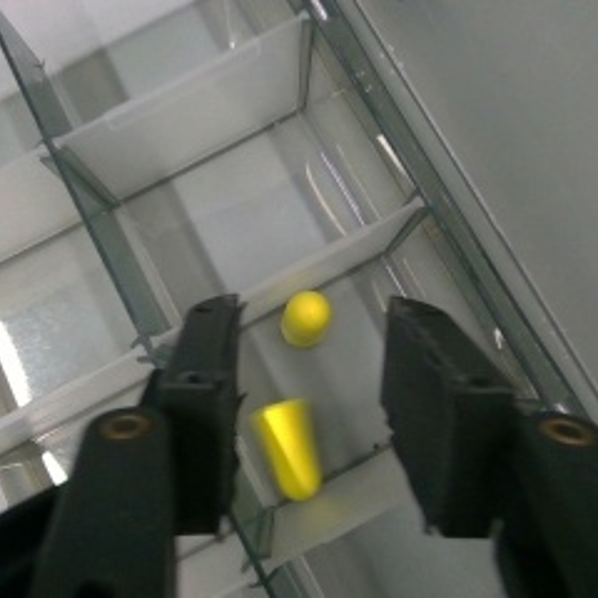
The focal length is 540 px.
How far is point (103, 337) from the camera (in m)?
0.150
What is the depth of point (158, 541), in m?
0.049
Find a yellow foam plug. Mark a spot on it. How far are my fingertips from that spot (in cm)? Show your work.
Where the fingertips would meet: at (301, 330), depth ≈ 11.2 cm
Yellow foam plug: at (282, 427), depth ≈ 13.3 cm
Forward = object depth − fingertip depth = 13.3 − 11.2 = 2.1 cm
Right of the fingertips ≈ -0.3 cm
Down from the fingertips ≈ 2.5 cm
Total distance = √(forward² + right² + down²) = √(2.1² + (-0.3)² + 2.5²) = 3.3 cm
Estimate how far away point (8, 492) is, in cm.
14.6
